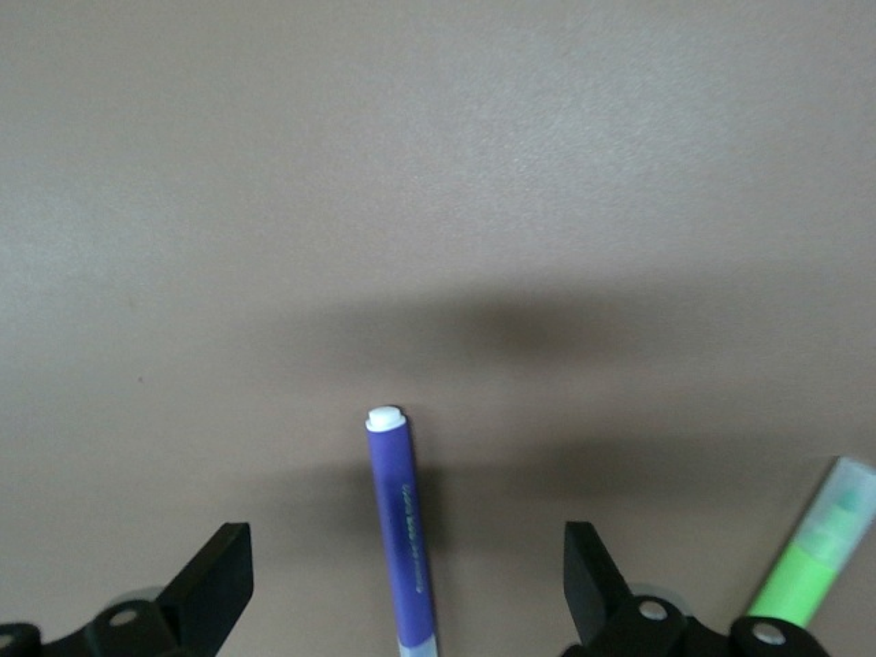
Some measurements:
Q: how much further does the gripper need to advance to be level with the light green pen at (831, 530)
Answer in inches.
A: Approx. 0.5 in.
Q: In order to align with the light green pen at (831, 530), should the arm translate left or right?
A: Right.
